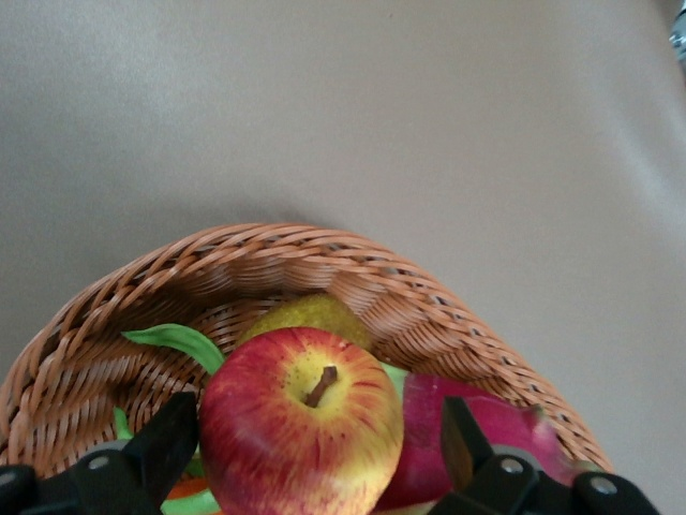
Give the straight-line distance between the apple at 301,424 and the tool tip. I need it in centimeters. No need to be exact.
4 centimeters

